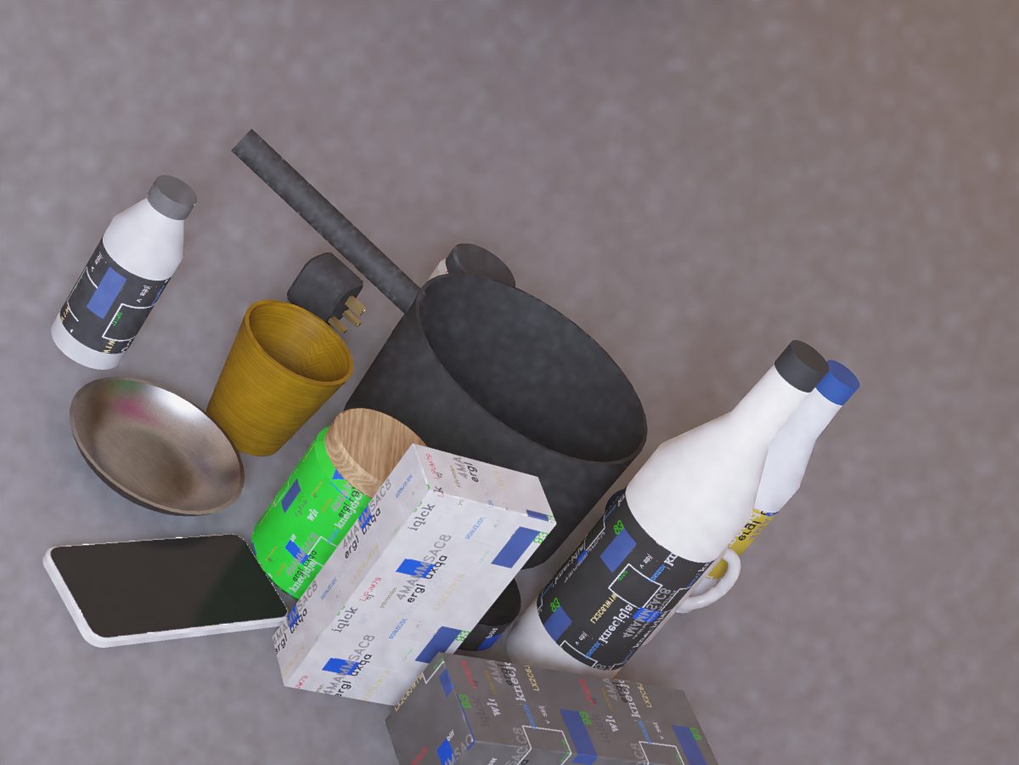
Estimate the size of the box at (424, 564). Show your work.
Physical size ≈ 18.2 cm
Endpoints: (331, 694), (497, 465)
Apparent size = √((497 − 331)² + (694 − 465)²) = 283 px
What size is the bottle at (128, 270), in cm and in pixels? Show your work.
Physical size ≈ 14.6 cm
Endpoints: (75, 361), (181, 181)
Apparent size = √((181 − 75)² + (361 − 181)²) = 209 px
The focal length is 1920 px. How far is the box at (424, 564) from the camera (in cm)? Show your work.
Distance from the camera = focal length × physical size / apparent size = 1920 × 18.2 / 283 = 123.5 cm
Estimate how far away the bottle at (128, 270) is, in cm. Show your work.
Distance from the camera = focal length × physical size / apparent size = 1920 × 14.6 / 209 = 134.1 cm
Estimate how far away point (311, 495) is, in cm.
120.8
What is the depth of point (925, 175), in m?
2.706
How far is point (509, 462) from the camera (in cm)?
133.0
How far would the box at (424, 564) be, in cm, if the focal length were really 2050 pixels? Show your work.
Distance from the camera = focal length × physical size / apparent size = 2050 × 18.2 / 283 = 131.8 cm
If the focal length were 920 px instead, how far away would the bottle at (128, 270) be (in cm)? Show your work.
Distance from the camera = focal length × physical size / apparent size = 920 × 14.6 / 209 = 64.3 cm
